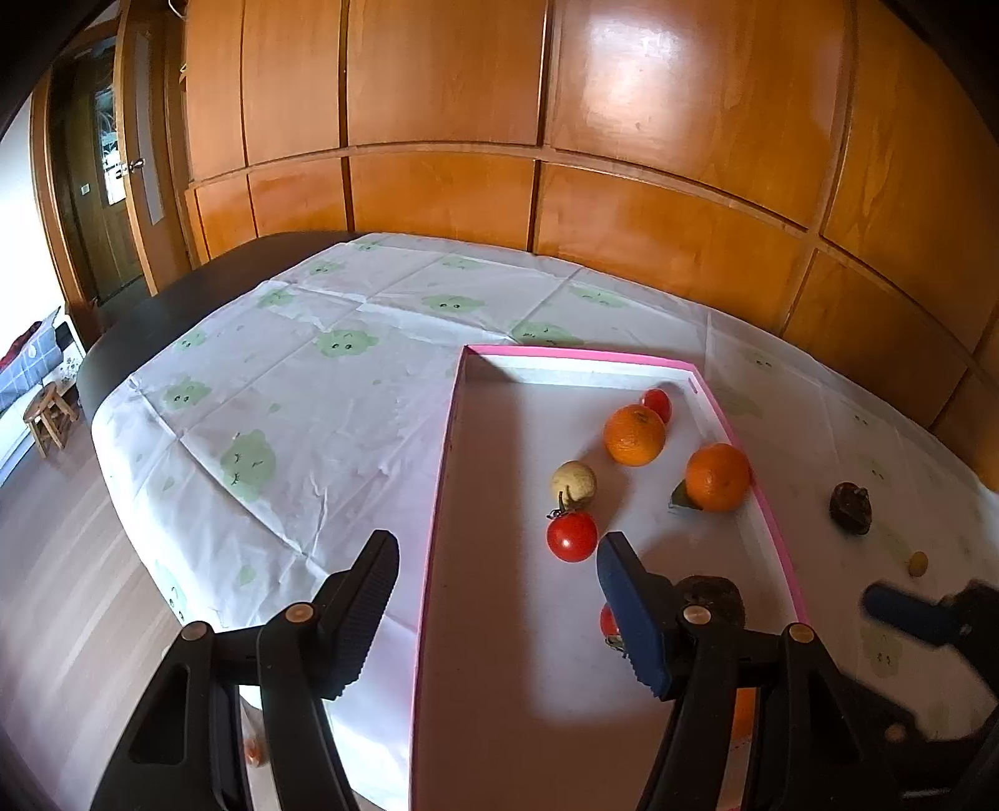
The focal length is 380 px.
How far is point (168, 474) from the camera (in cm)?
20.9
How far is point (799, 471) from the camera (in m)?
0.245
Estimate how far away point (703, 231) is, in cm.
39.3
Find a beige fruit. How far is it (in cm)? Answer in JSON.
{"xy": [574, 480], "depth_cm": 19.8}
